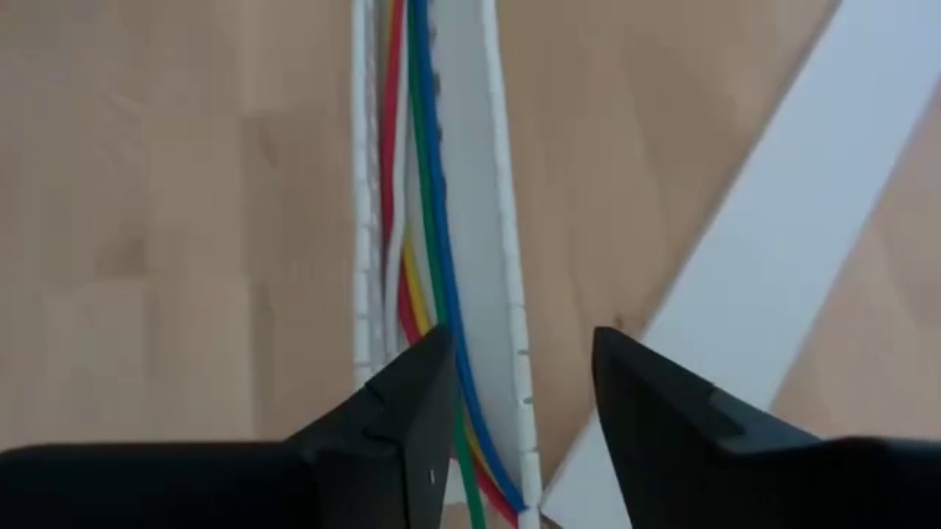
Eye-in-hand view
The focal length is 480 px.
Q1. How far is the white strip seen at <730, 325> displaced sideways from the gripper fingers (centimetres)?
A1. Maybe 9 centimetres to the right.

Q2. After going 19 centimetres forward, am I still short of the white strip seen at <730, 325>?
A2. No.

